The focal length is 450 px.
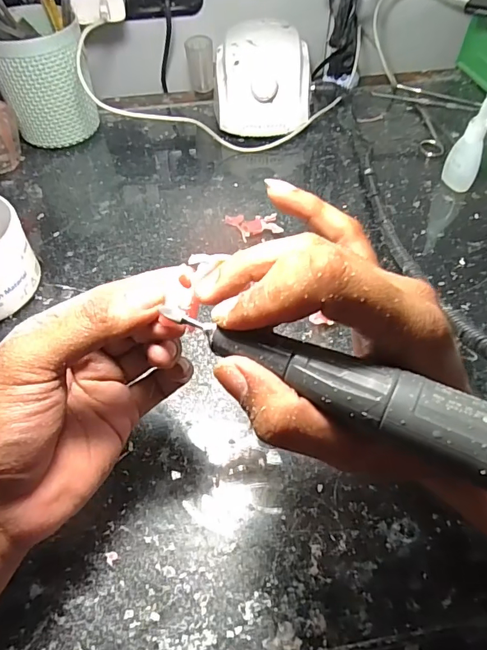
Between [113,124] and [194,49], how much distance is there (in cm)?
12.4

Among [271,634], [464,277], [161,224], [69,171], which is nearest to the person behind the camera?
[271,634]

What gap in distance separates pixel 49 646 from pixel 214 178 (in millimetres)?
394

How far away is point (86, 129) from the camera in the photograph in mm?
491

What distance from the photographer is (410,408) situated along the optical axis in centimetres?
14.5

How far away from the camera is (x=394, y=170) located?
465 mm

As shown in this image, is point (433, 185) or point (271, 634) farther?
point (433, 185)

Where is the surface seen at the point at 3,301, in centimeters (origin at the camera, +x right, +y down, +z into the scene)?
(-17.8, -1.7, 33.3)

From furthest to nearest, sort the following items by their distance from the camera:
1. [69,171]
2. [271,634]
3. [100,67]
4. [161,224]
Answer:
[100,67] → [69,171] → [161,224] → [271,634]

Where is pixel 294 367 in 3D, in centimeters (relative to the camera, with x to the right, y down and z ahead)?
(1.8, 1.5, 16.2)

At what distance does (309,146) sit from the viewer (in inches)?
19.52

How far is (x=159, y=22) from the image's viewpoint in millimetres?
525

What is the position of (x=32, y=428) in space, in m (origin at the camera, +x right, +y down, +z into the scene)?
(-0.084, 0.041, 0.179)

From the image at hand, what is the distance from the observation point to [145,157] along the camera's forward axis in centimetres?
48.3

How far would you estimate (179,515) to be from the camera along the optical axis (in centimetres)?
25.6

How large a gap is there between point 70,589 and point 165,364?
13.4 centimetres

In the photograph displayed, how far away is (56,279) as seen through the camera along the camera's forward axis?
1.222ft

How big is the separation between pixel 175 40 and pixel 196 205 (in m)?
0.254

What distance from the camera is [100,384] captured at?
0.233 m

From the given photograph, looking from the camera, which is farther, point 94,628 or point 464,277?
point 464,277

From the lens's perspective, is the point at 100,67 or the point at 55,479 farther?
the point at 100,67

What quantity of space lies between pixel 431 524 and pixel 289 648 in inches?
3.99
